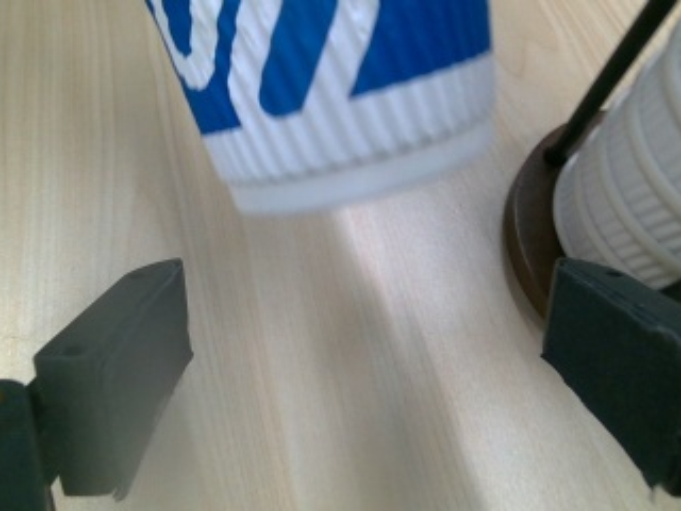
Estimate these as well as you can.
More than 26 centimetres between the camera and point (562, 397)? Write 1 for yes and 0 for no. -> 0
